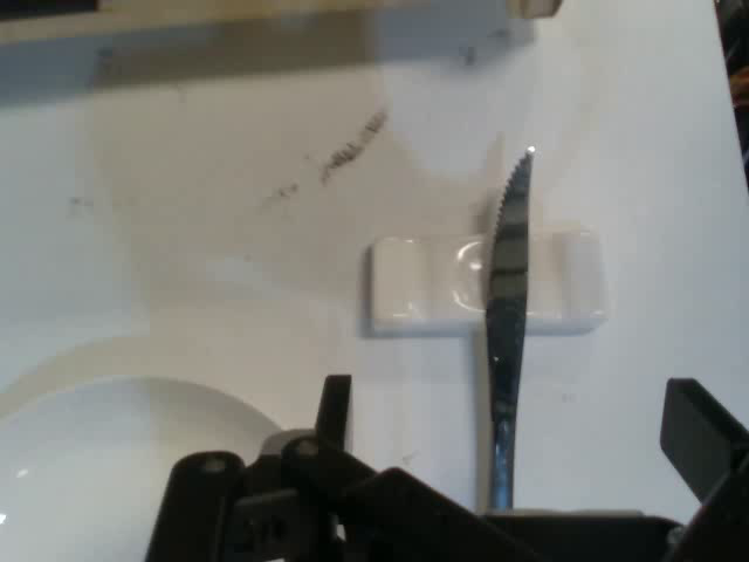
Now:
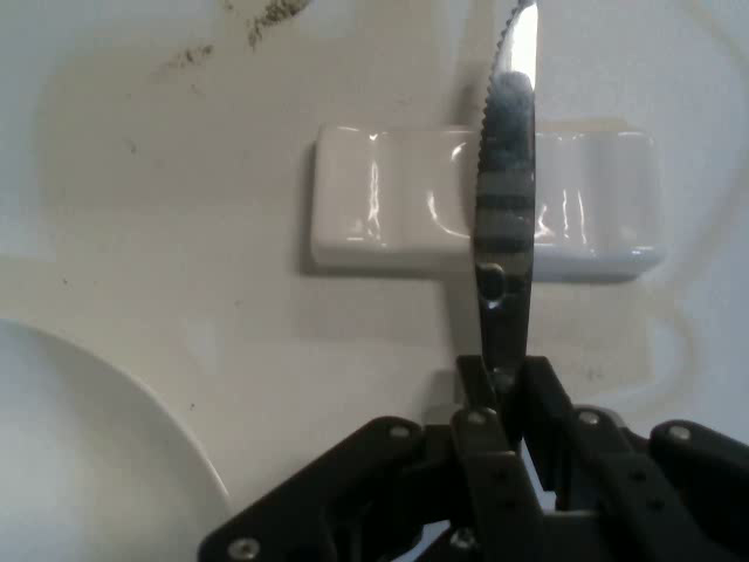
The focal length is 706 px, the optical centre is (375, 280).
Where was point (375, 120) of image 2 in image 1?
[412, 230]
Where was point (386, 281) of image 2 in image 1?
[424, 340]
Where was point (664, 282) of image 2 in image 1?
[612, 332]
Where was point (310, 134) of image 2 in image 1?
[366, 239]
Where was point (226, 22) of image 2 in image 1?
[306, 168]
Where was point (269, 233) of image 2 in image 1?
[343, 311]
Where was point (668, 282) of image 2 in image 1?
[615, 332]
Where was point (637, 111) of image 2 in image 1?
[588, 215]
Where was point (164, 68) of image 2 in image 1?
[266, 201]
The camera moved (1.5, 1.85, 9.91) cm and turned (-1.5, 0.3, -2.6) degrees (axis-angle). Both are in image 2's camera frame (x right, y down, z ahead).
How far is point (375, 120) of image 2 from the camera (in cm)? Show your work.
In image 1: (412, 230)
Lens distortion: small
Without the rotation = (412, 230) rotated by (1.5, -0.3, 2.6) degrees = (411, 213)
Shift in y = 213 - 120 = 93 px
Pixels from centre = 213 - 280 = -67 px
Depth = (focal length * move down - pixels from centre * move ahead) / shift = (706 * 1.85 - (-67) * 9.91) / 93 = (1306.1 - (-663.97)) / 93 = 1970.07 / 93 = 21.2 cm
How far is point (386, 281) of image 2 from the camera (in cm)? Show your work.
In image 1: (424, 340)
Lens distortion: small
Without the rotation = (424, 340) rotated by (1.5, -0.3, 2.6) degrees = (418, 323)
Shift in y = 323 - 281 = 42 px
Pixels from centre = 323 - 280 = 43 px
Depth = (focal length * move down - pixels from centre * move ahead) / shift = (706 * 1.85 - 43 * 9.91) / 42 = (1306.1 - 426.13) / 42 = 879.97 / 42 = 21.0 cm
